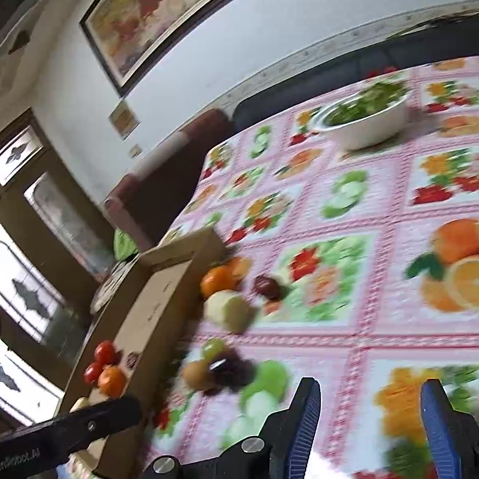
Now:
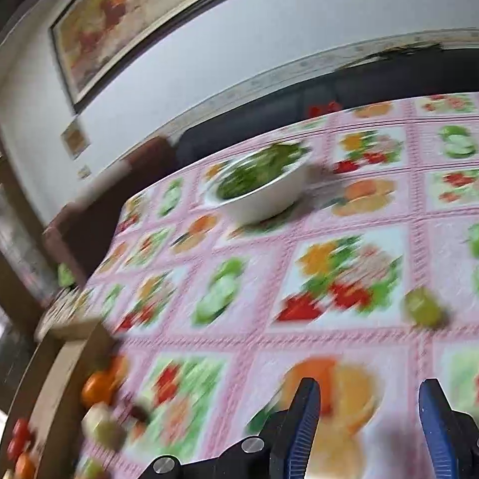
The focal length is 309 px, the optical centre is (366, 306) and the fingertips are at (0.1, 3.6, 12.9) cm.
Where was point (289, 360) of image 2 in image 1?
[434, 224]
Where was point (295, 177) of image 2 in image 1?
[399, 111]
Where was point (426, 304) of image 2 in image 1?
out of view
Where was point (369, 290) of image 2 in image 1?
out of view
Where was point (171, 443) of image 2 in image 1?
[317, 304]
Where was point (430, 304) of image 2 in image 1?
out of view
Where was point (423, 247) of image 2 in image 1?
out of view
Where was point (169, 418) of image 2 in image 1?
[311, 287]
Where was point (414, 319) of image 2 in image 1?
out of view
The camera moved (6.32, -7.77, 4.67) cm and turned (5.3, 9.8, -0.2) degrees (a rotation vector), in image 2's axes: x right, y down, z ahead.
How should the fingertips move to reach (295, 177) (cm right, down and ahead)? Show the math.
Same point in image 1: (399, 111)
Lens distortion: too large to triangulate
Depth ≈ 31.0 cm
Right of the camera ≈ -7.8 cm
Down from the camera ≈ -14.1 cm
From the fingertips = (right, down, depth) − fingertips = (-7.8, -14.1, 31.0) − (0.1, 3.6, 12.9) = (-7.9, -17.7, 18.1) cm
Is that point where the fingertips would close? no
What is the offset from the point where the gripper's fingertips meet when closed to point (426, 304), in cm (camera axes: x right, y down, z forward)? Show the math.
Same point in image 1: out of view, so can't triangulate
Depth ≈ 18.0 cm
Right of the camera = (x − centre x) × depth ÷ focal length = (426 − 366) × 18.0 ÷ 309 = 3.5 cm
Down from the camera = (y − centre y) × depth ÷ focal length = (304 − 306) × 18.0 ÷ 309 = -0.1 cm
From the fingertips = (right, down, depth) − fingertips = (3.5, -0.1, 18.0) − (0.1, 3.6, 12.9) = (3.4, -3.7, 5.1) cm
Is that point where the fingertips would close? no
